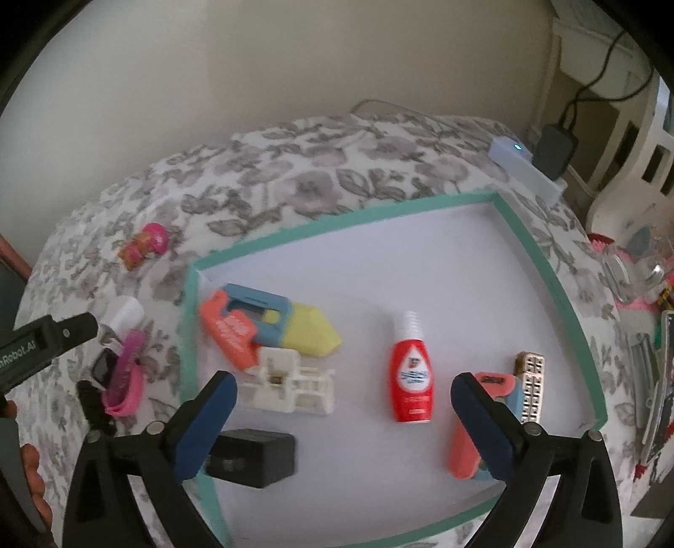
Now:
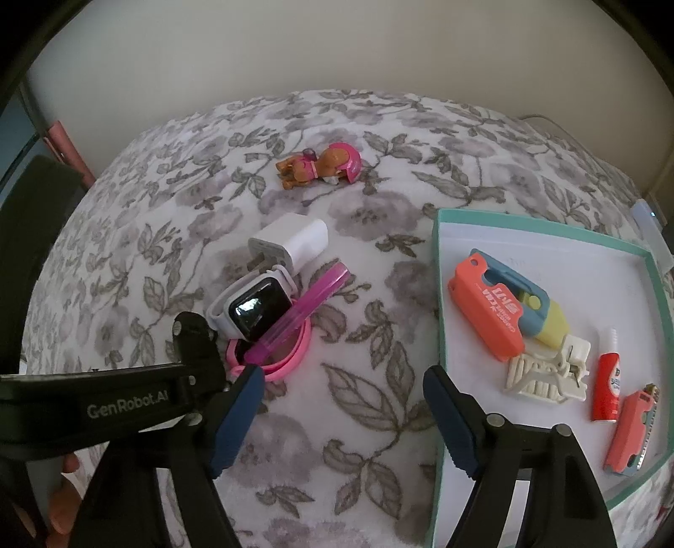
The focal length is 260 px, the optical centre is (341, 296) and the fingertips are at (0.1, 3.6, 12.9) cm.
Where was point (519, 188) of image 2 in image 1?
[307, 195]
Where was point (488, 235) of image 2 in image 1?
[248, 263]
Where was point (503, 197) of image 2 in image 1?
[280, 214]
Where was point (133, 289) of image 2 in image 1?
[62, 370]
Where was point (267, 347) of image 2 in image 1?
[113, 393]
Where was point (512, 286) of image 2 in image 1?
[253, 307]
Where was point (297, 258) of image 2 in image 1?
[120, 330]
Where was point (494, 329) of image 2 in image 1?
[228, 352]
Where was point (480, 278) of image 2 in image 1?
[219, 311]
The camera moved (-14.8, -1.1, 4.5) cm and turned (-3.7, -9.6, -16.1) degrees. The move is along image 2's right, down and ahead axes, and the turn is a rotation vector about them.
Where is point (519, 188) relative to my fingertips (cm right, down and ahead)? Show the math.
Same point in image 1: (307, 195)
Lens distortion: too large to triangulate
Depth ~ 20.6 cm
Right of the camera ~ 18.6 cm
Down from the camera ~ -11.3 cm
Offset = (right, down, depth) - fingertips = (18.6, -11.3, 20.6) - (0.1, 3.6, 12.9) = (18.5, -14.9, 7.7) cm
Would the fingertips close on that exact spot? no
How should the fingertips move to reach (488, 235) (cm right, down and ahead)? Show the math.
Same point in image 1: (248, 263)
Lens distortion: too large to triangulate
Depth ~ 17.6 cm
Right of the camera ~ 11.6 cm
Down from the camera ~ -4.8 cm
Offset = (right, down, depth) - fingertips = (11.6, -4.8, 17.6) - (0.1, 3.6, 12.9) = (11.5, -8.4, 4.7) cm
Would the fingertips close on that exact spot? no
